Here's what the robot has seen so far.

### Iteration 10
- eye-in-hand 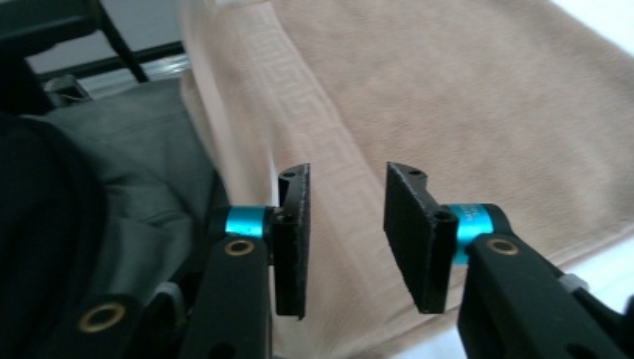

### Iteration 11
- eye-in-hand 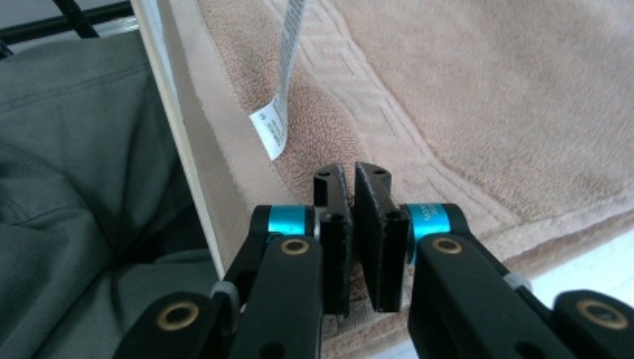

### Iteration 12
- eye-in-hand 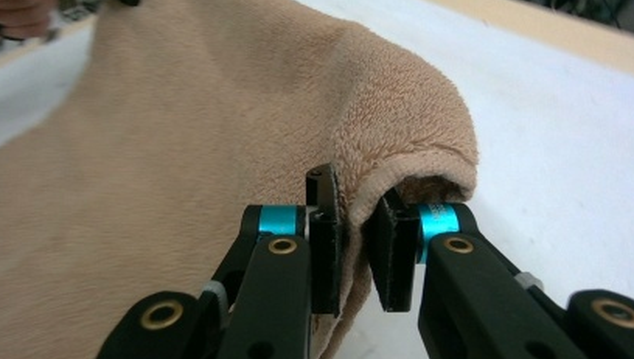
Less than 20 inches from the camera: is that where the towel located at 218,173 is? yes
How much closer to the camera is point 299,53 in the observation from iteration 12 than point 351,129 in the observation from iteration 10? 3.1 inches
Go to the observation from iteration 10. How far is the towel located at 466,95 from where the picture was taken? 11.1 inches
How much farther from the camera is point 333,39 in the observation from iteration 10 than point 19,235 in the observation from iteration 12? 3.9 inches
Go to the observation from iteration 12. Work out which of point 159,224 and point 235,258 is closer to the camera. point 235,258
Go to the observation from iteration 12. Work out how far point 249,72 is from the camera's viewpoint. 8.3 inches
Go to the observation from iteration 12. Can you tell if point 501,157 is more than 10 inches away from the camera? no
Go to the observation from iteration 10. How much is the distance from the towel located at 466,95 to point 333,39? 5.4 inches
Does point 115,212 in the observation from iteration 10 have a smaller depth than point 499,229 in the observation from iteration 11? no
